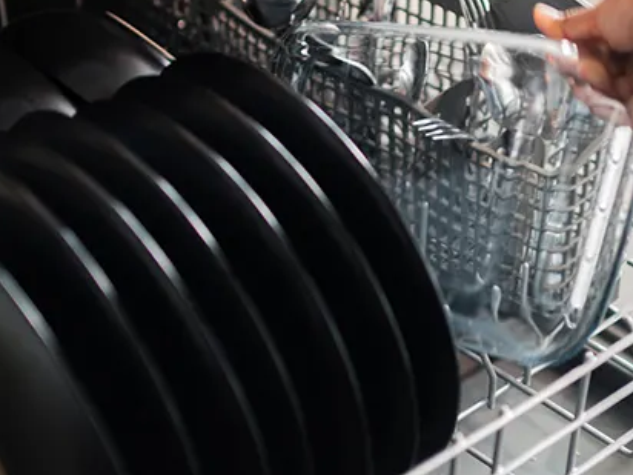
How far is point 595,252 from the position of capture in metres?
0.74

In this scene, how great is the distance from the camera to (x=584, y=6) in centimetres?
81

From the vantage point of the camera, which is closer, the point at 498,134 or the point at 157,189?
the point at 157,189

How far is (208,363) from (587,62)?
275mm

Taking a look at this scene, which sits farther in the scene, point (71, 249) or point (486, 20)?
point (486, 20)

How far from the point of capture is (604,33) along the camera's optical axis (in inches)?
29.7

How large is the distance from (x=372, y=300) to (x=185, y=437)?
11cm

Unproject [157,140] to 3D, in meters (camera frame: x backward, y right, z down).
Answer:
(-0.68, -0.07, -0.04)

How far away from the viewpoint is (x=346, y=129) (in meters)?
0.84

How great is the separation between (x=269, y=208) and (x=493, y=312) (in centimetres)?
16

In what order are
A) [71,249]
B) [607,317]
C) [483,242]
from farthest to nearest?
[607,317], [483,242], [71,249]

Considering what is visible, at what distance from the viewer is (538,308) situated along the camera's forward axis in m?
0.77

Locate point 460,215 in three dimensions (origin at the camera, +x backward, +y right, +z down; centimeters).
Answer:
(-78, 8, -1)

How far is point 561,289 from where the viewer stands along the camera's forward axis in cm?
76

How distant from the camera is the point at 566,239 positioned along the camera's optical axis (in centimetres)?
75

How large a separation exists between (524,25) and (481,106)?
0.26 ft

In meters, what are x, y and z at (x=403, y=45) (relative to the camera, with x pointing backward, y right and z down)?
(-0.86, 0.05, -0.11)

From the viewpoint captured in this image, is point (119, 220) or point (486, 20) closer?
point (119, 220)

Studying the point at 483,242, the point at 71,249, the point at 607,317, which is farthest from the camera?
the point at 607,317

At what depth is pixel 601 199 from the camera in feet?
2.40

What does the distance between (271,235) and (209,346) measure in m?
0.06

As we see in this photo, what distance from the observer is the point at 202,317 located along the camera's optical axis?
0.64 metres

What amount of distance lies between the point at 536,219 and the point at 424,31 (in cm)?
13
